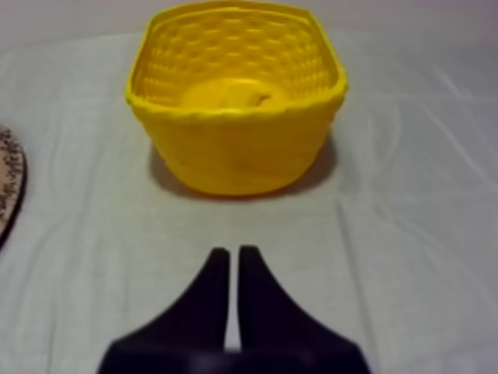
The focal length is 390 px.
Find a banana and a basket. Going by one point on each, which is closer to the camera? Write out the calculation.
Banana: pixel (227, 95), depth ≈ 45.1 cm
Basket: pixel (242, 149), depth ≈ 29.0 cm
Comparison: 29.0 < 45.1
Answer: basket
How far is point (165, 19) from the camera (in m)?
0.380
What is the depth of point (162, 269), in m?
0.295
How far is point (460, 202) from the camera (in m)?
0.342
